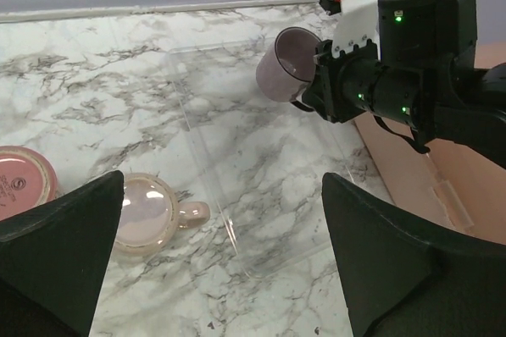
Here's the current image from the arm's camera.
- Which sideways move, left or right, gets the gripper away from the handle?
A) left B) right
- B)
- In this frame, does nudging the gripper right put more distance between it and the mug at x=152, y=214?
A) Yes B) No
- A)
